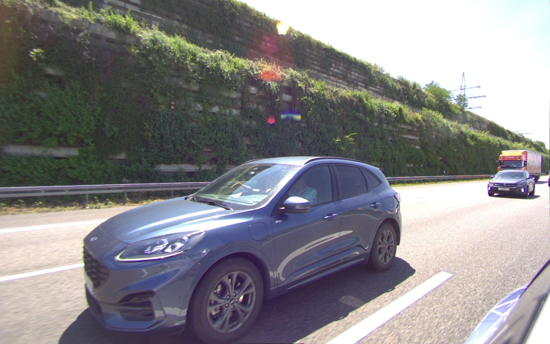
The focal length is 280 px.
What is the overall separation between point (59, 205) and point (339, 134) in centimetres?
2129

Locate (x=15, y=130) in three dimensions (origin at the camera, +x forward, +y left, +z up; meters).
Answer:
(11.80, 10.64, 1.51)

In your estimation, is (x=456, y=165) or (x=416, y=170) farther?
(x=456, y=165)

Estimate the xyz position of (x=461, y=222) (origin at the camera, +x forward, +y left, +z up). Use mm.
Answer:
(7876, -5251, -1431)

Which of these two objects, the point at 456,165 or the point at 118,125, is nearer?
the point at 118,125

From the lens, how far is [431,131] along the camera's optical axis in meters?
41.3

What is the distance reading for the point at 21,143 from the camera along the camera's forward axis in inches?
471

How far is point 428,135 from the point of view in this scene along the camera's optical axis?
4042cm

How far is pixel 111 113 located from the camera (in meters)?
14.2

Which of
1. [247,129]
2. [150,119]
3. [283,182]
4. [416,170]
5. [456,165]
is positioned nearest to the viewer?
[283,182]

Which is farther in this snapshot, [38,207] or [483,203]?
[483,203]

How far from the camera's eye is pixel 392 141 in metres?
32.8

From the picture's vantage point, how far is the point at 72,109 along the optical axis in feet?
42.3

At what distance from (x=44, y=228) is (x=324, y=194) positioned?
6.86 metres

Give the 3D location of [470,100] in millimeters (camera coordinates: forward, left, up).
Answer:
(72893, -50989, 16860)

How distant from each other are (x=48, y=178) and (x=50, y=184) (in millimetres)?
268

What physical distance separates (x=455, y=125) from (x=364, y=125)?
3060cm

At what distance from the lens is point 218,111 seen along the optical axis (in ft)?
61.0

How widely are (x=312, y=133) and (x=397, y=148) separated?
48.5 ft

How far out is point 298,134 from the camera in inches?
902

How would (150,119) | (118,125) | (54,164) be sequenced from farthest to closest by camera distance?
(150,119) > (118,125) > (54,164)

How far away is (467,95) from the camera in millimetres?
72951

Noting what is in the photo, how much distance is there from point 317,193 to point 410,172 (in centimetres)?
3426
